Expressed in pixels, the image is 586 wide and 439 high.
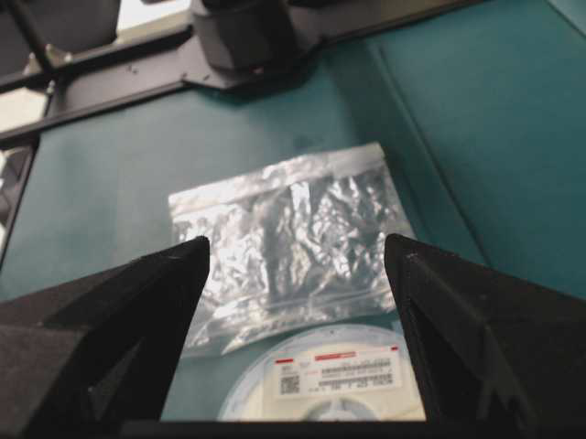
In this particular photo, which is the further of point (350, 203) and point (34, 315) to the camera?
point (350, 203)

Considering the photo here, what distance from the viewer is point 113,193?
66.3 cm

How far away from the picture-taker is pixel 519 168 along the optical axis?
0.535m

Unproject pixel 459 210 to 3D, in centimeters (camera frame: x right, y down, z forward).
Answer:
(14.8, -1.5, 51.9)

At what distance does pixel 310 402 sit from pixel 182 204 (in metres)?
0.274

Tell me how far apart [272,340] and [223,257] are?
4.21 inches

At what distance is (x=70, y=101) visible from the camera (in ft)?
2.780

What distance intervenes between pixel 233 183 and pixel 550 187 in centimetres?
30.3

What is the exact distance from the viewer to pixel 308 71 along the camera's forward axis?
0.735m

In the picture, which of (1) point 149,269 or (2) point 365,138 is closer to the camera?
(1) point 149,269

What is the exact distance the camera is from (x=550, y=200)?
0.501 metres

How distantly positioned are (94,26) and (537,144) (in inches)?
55.00

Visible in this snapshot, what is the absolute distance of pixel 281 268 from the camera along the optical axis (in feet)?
1.708

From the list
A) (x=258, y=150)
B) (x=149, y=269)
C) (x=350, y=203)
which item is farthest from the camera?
(x=258, y=150)

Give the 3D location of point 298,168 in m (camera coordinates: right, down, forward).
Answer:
(0.009, -0.060, 0.608)

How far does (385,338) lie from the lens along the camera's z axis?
44.9 centimetres

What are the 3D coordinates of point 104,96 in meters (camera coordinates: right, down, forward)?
(-0.258, -0.184, 0.832)

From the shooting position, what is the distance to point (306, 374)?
44.3 centimetres

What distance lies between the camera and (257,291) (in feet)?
1.675

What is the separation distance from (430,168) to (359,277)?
0.464 feet

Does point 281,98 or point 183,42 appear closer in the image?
point 281,98

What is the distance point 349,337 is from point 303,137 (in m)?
0.264

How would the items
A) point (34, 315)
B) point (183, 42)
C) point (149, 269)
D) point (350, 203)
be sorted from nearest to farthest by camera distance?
point (34, 315) → point (149, 269) → point (350, 203) → point (183, 42)
